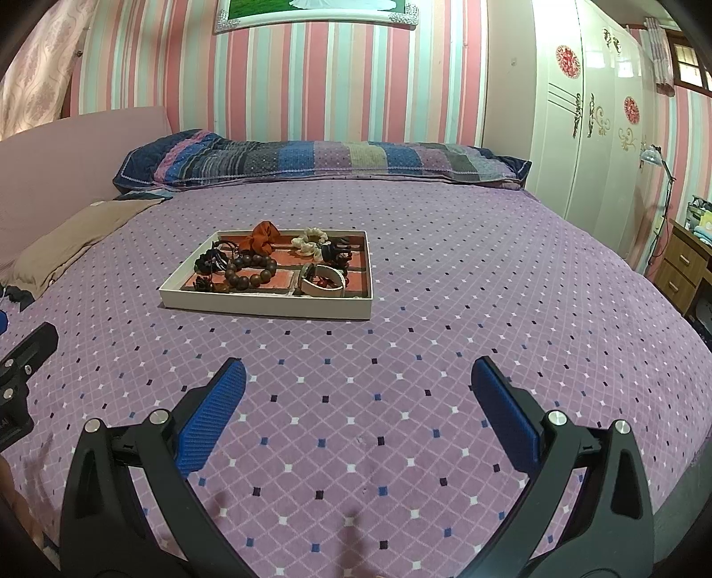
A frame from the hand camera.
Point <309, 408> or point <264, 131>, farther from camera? point <264, 131>
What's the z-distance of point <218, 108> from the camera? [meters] 1.44
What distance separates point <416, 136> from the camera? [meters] 1.67
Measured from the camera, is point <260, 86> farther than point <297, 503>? yes
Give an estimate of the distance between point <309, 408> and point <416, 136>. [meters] 1.87
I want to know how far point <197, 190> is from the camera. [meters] 1.06
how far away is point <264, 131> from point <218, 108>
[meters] 0.41
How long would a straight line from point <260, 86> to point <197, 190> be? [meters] 0.95
